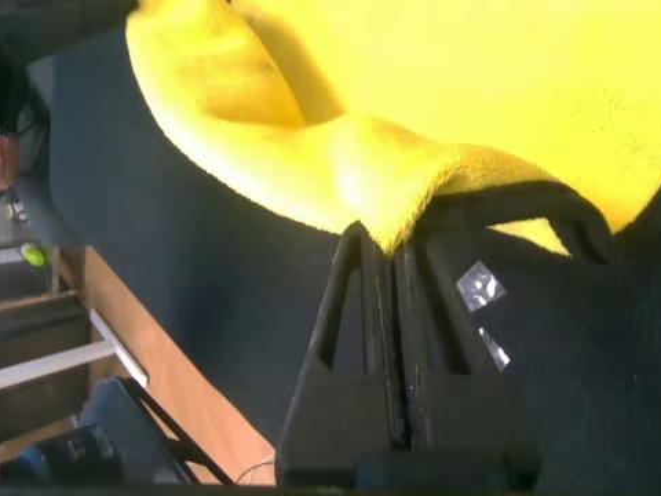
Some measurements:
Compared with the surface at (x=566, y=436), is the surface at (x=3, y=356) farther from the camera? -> Yes
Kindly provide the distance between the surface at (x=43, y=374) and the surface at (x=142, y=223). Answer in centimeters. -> 193.2 cm
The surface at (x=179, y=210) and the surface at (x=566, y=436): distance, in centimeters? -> 33.1 cm
